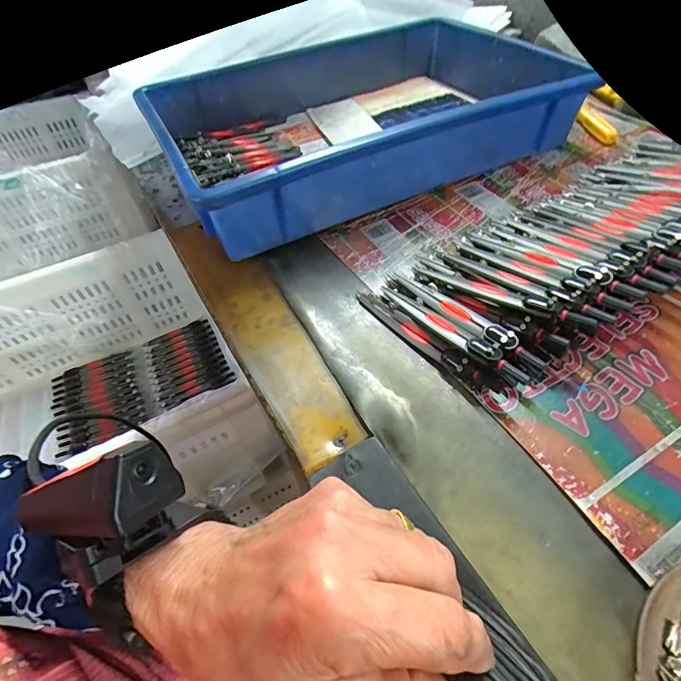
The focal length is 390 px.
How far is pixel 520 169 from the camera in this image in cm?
41.9

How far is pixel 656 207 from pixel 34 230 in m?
0.902

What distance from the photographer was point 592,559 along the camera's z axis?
0.631 feet

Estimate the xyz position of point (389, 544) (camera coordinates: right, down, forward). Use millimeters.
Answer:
(17, 72, 137)

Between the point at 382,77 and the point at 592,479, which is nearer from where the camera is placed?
the point at 592,479

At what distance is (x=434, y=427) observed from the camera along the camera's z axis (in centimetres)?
24.0

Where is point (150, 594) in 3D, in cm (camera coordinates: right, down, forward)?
(-7.4, 9.9, 15.3)

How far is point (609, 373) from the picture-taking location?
0.257 m

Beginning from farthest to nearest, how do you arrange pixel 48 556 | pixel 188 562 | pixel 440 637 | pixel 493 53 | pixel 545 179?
pixel 493 53
pixel 545 179
pixel 48 556
pixel 188 562
pixel 440 637

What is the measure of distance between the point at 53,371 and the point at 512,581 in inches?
28.88

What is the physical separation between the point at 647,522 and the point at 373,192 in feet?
1.049

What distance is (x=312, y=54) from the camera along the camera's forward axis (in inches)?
19.05

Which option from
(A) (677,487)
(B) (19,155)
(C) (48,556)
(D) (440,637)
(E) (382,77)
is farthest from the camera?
(B) (19,155)

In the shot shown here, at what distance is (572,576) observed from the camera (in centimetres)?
18.9

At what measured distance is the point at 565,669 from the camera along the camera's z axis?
0.168 meters

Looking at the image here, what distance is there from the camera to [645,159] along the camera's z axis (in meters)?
0.373

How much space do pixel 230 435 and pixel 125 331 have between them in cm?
32.7

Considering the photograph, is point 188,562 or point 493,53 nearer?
point 188,562

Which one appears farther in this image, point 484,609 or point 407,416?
point 407,416

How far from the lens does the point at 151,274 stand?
61.4 centimetres

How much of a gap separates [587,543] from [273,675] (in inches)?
6.45

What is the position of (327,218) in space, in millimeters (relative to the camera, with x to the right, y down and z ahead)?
(-12, -116, 370)

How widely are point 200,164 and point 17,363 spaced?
467 mm
